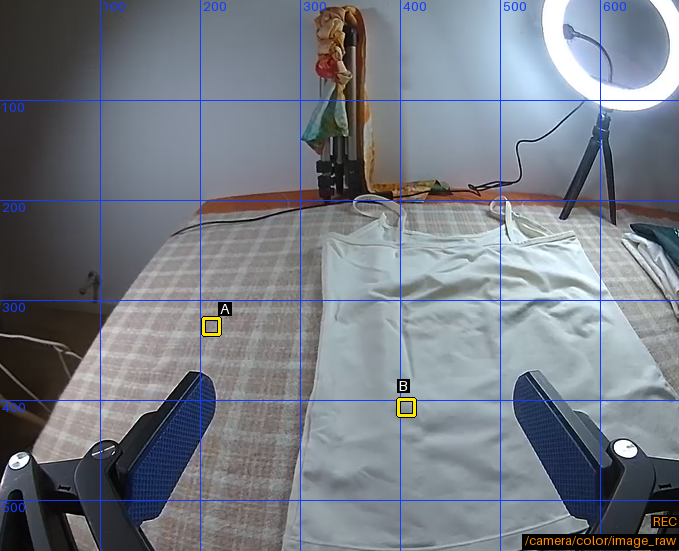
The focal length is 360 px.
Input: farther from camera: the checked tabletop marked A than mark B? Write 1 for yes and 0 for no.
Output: 1
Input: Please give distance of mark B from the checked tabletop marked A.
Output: 21.3cm or so.
